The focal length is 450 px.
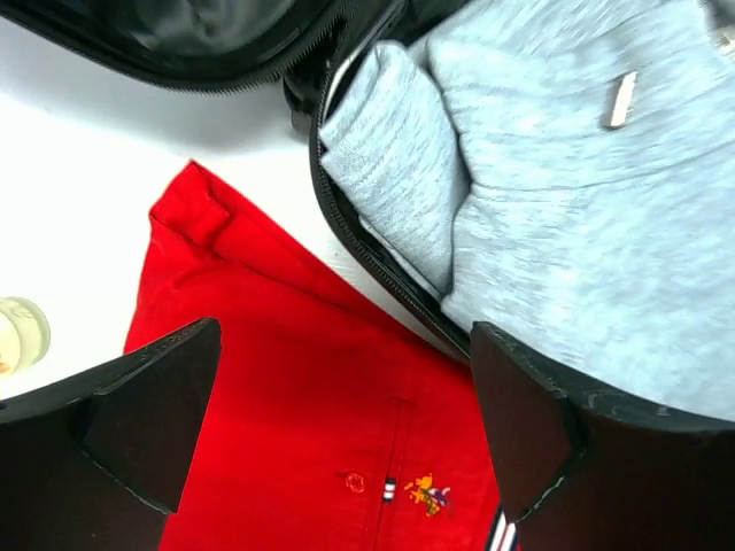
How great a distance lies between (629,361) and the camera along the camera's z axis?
22.1cm

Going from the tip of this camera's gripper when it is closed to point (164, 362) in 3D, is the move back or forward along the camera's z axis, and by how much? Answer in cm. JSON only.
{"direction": "back", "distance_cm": 3.9}

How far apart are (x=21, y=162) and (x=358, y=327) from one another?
26.3 cm

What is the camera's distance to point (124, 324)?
12.85 inches

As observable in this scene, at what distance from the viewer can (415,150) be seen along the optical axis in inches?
7.27

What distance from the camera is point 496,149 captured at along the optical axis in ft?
0.642

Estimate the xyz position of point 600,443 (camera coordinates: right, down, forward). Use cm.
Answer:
(3.7, 2.5, 6.8)

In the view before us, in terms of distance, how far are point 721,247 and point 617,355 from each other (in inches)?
2.63

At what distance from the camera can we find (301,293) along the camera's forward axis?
11.56 inches

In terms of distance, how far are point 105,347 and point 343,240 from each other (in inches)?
9.32

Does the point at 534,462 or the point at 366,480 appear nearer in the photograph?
the point at 534,462

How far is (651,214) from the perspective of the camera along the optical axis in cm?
20.4

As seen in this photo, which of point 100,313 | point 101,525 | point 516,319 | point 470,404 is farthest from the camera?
point 100,313

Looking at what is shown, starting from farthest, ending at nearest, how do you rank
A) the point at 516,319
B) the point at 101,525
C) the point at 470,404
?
the point at 470,404
the point at 516,319
the point at 101,525

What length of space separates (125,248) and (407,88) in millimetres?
235

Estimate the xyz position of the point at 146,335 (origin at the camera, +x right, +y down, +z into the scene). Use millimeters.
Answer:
(-139, 37, 294)

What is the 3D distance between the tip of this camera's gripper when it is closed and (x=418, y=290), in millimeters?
68

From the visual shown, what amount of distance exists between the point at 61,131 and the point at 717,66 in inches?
14.79

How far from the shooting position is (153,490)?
0.105 meters

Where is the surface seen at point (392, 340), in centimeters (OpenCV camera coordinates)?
(2.1, 3.8, 28.6)

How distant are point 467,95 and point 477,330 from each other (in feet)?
0.371

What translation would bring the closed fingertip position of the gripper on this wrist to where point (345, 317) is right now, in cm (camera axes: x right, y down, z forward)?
(-0.3, 0.7, 14.0)

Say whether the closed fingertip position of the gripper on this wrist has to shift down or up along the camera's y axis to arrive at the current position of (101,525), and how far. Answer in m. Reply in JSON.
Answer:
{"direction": "down", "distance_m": 0.030}

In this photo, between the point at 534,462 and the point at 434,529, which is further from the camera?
the point at 434,529

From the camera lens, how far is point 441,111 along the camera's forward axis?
0.193 meters

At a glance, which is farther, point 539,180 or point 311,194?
point 311,194

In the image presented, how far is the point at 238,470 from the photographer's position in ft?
1.015
